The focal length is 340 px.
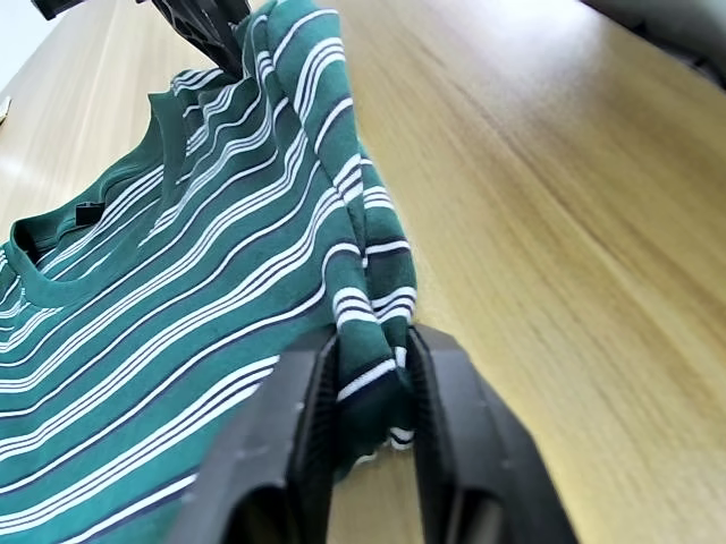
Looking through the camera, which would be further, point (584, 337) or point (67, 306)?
point (67, 306)

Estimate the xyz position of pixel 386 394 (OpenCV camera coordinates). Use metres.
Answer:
(0.004, 0.023, 0.079)

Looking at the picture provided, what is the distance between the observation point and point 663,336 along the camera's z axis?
0.072 m

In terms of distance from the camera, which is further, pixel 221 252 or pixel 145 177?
pixel 145 177

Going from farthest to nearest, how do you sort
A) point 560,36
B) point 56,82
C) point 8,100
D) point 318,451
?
point 8,100 → point 56,82 → point 560,36 → point 318,451

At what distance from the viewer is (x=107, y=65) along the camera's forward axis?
1.146 feet

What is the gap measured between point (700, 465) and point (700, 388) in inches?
0.57

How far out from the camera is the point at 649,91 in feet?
0.302

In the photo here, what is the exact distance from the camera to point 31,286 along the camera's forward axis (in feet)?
0.642

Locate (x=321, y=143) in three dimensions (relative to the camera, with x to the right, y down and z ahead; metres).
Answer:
(-0.017, -0.056, 0.127)

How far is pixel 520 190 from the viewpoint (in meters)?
0.099

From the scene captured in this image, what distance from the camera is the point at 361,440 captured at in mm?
81

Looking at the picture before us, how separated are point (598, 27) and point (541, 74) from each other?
2.1 centimetres

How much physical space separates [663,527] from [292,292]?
9.9 cm

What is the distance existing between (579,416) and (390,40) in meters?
0.162

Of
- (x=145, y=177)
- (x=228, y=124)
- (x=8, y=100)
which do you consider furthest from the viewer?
(x=8, y=100)

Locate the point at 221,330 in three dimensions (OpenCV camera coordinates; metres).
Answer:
(-0.048, 0.012, 0.113)

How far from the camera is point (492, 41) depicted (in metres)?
0.124

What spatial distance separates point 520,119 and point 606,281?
2.30 inches

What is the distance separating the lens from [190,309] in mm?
125

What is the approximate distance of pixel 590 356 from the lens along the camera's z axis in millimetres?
77

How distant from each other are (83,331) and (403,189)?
0.511 feet

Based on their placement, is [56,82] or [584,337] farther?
[56,82]
